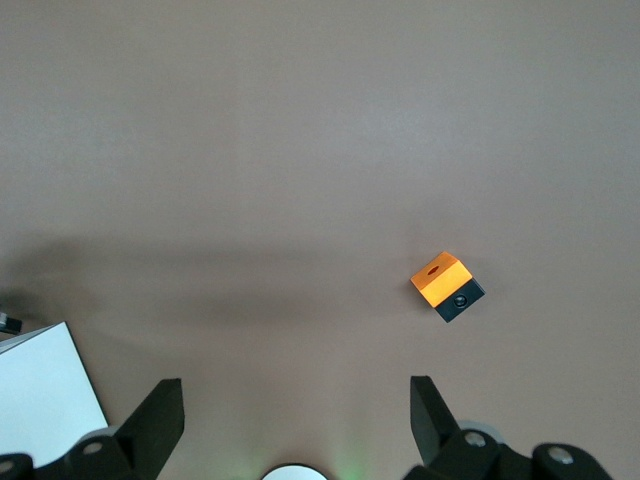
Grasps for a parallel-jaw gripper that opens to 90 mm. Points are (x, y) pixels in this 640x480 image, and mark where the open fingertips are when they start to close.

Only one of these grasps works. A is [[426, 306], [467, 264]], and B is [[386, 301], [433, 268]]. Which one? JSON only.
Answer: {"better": "A", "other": "finger_hits_object"}

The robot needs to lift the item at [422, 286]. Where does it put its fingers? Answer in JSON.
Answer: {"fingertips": [[423, 305], [471, 268]]}

